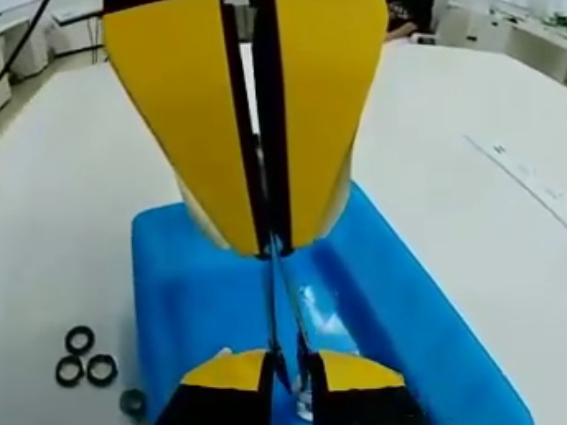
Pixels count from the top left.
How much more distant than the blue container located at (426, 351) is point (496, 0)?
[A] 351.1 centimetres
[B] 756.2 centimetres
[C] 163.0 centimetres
A
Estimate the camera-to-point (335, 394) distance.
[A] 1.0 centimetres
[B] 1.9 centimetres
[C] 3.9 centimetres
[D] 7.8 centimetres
D
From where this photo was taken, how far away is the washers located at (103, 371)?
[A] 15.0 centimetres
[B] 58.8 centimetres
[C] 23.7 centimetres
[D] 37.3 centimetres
A
